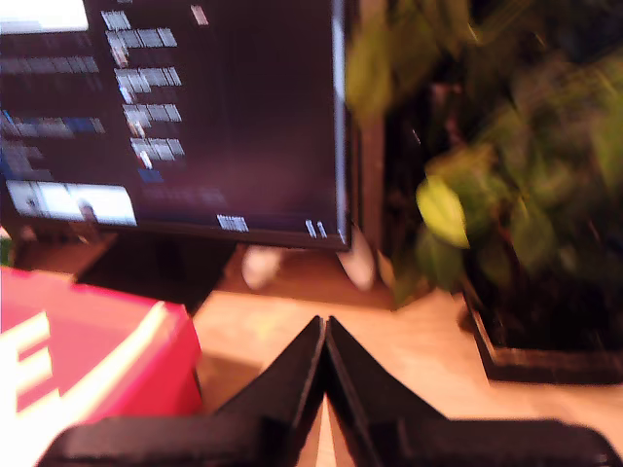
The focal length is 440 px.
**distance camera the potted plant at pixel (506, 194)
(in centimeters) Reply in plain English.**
Looks like 32.0 cm.

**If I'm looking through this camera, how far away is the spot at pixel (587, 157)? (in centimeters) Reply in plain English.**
28.3 cm from the camera.

